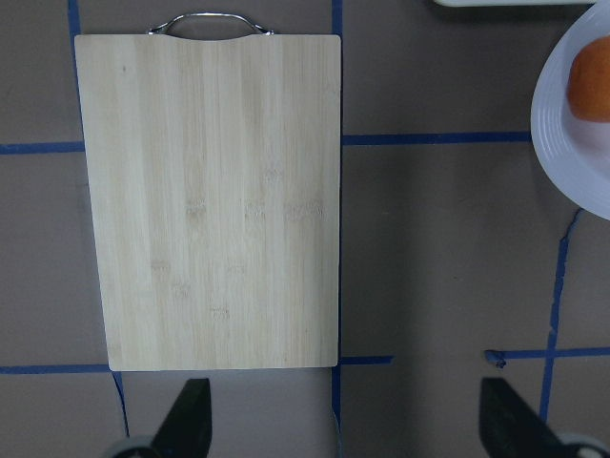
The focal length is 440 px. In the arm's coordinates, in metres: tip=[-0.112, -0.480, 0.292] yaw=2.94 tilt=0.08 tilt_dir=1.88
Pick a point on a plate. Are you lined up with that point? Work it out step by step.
Plate: pixel (573, 147)
Where the gripper would land: (311, 237)
Offset right in the picture: about 0.260 m
Offset up in the picture: about 0.084 m
Picture right, in the arm's axes = (cos(yaw), sin(yaw)) = (cos(2.94), sin(2.94)) = (-0.980, 0.200)
Picture up, in the arm's axes = (-sin(yaw), cos(yaw)) = (-0.200, -0.980)
Move = offset right * picture right + offset up * picture up = 0.260 * (-0.980, 0.200) + 0.084 * (-0.200, -0.980) = (-0.272, -0.030) m
Target = tip + move = (-0.112, -0.480) + (-0.272, -0.030) = (-0.384, -0.510) m
Length of the move = sqrt((-0.272)^2 + (-0.030)^2) = 0.274 m
Lined up (within 0.02 m)? 0.274 >= 0.02, so no
